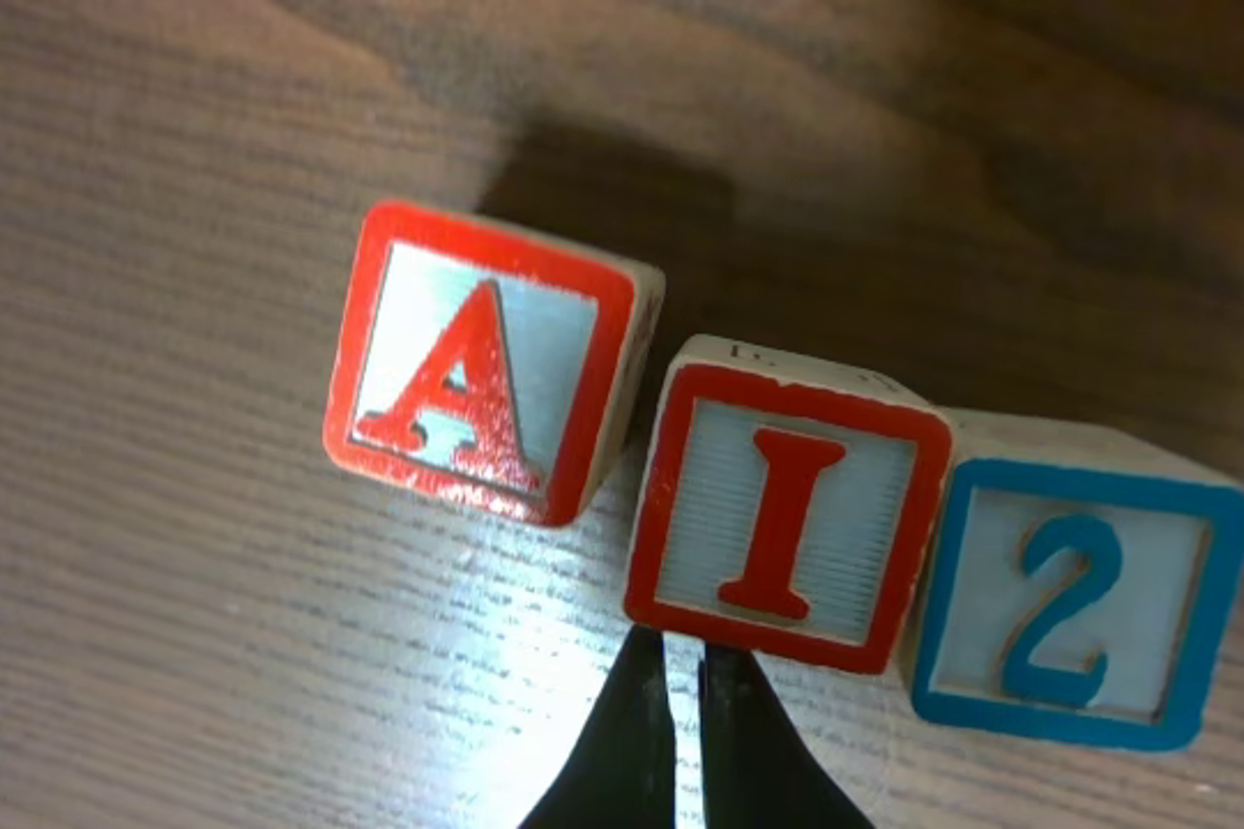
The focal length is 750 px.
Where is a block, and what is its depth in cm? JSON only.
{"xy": [498, 318], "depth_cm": 7.7}
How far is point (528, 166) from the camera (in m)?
0.10
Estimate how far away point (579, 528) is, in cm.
11.1
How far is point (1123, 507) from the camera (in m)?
0.07
